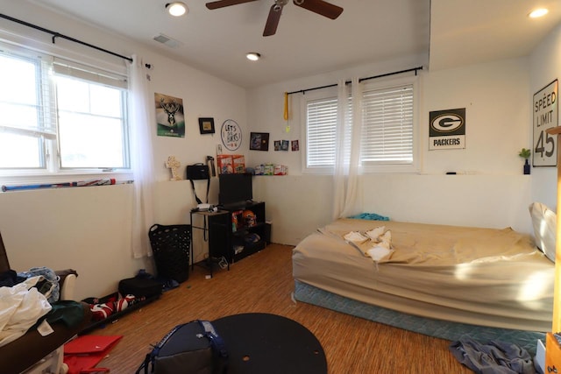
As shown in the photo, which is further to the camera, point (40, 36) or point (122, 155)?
point (122, 155)

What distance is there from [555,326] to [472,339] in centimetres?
56

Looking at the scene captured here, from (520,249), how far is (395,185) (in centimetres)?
140

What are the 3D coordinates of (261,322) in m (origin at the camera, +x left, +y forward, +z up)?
(0.13, 1.78, -0.95)

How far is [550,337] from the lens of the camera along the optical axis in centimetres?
111

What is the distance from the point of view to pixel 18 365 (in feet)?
3.87

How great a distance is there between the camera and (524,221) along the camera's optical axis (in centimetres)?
267

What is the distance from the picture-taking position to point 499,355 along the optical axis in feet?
5.11

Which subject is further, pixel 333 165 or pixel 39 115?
pixel 333 165

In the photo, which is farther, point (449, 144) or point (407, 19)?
point (449, 144)

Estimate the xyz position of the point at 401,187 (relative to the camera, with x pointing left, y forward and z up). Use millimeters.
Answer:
(-1540, 3238, -11)

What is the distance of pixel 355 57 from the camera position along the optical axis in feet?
10.3

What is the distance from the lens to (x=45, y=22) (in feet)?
6.93

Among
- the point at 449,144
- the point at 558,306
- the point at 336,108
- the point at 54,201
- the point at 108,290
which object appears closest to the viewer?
the point at 558,306

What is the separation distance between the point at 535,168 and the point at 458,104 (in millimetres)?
993

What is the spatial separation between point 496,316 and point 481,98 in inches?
91.5

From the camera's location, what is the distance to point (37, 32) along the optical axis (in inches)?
81.5

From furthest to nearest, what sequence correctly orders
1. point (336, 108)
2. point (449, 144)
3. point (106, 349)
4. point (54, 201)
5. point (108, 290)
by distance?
point (336, 108) → point (449, 144) → point (108, 290) → point (54, 201) → point (106, 349)

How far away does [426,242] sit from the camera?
93.5 inches

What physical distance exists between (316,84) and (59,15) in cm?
289

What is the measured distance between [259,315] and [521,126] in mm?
3234

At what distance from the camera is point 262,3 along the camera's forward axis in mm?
2064

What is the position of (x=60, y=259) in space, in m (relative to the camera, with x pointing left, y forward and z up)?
(1.86, 2.15, -0.61)
